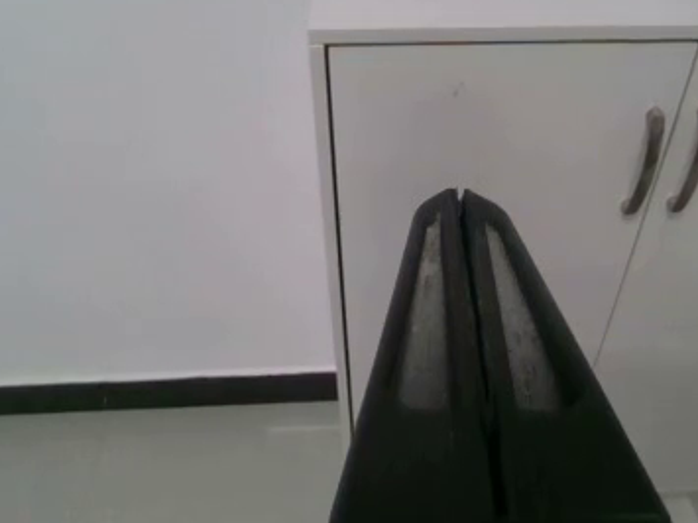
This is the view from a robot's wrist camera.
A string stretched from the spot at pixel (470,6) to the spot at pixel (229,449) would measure 78.6 cm.
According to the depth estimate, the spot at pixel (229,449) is 99.2 cm from the camera.
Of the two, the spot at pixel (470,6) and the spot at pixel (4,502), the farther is the spot at pixel (4,502).
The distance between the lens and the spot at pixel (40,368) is 98.7 cm.
